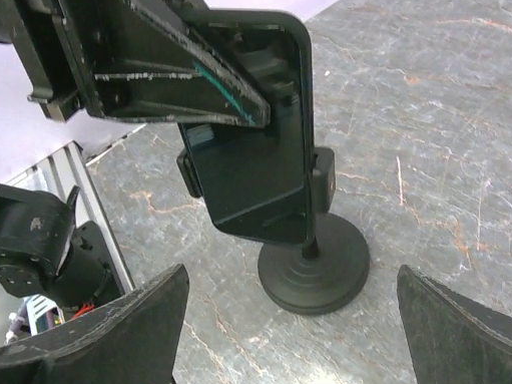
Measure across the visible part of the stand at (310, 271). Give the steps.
True size: about 10.9 cm
Edges: (268, 295), (365, 242)
Size in pixels = sqrt((365 - 268)^2 + (295 - 242)^2) = 111 px
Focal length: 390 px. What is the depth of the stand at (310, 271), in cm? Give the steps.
Distance = focal length * true size / size in pixels = 390 * 10.9 / 111 = 38.3 cm
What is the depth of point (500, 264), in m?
0.355
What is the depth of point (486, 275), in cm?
35.3
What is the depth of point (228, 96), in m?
0.186
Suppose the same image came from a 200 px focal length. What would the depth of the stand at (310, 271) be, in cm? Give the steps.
Distance = focal length * true size / size in pixels = 200 * 10.9 / 111 = 19.6 cm
